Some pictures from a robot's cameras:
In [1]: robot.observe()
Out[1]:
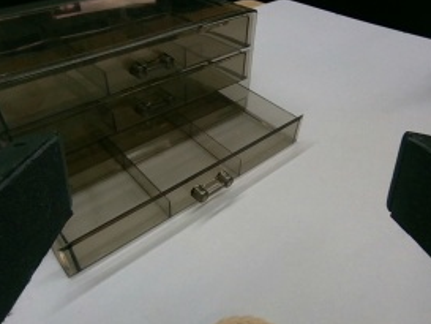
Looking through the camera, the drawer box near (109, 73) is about 242 millimetres away.
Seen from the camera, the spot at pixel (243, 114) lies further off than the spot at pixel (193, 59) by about 76 millimetres.
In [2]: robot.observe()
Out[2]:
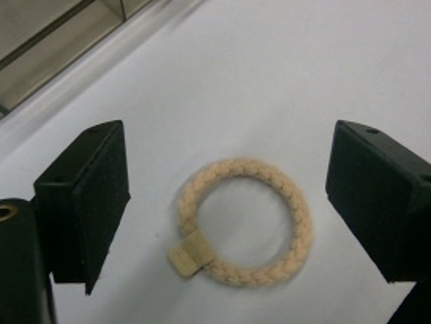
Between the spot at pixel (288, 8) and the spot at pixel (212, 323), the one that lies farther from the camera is the spot at pixel (288, 8).
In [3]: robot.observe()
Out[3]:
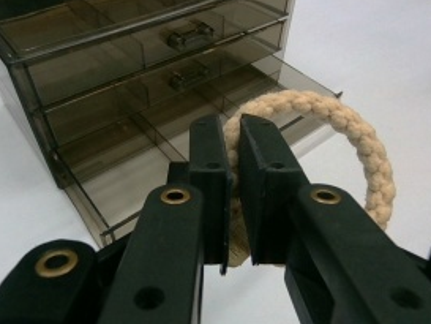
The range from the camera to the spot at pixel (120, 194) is 246 millimetres.
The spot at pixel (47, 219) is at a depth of 231 millimetres.
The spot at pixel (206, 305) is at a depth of 198 millimetres.
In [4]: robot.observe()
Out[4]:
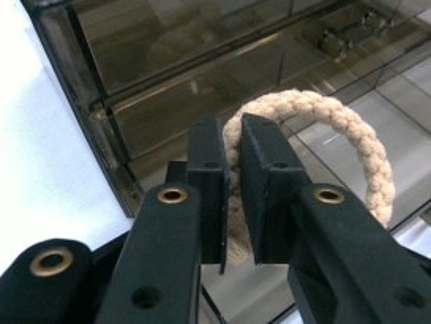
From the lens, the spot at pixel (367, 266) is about 53 millimetres away.
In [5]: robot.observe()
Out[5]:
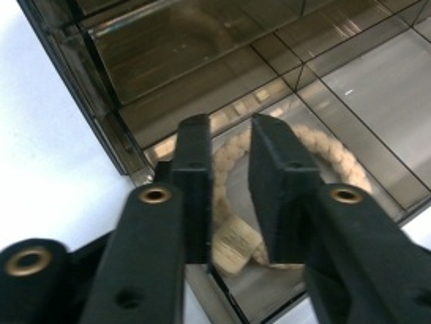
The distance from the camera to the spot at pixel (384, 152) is 139 millimetres.
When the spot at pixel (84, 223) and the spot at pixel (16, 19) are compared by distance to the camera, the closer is the spot at pixel (84, 223).
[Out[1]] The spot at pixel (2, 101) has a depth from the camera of 201 millimetres.
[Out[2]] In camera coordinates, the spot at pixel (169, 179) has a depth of 156 millimetres.
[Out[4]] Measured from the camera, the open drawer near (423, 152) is 175 millimetres away.
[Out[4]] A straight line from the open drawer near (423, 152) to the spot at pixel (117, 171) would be 150 millimetres long.
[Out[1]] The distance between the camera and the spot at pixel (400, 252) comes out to 240 millimetres.
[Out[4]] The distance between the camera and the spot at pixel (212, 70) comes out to 120 millimetres.
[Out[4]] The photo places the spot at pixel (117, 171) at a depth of 126 millimetres.
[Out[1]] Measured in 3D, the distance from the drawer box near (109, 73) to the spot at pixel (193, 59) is 77 millimetres.
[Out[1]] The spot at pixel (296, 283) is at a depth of 219 millimetres.
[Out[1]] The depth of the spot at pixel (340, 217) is 264 millimetres.
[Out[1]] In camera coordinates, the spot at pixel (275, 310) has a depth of 206 millimetres.
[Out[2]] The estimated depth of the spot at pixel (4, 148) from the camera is 153 millimetres.
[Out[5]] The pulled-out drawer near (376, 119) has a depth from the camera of 146 millimetres.
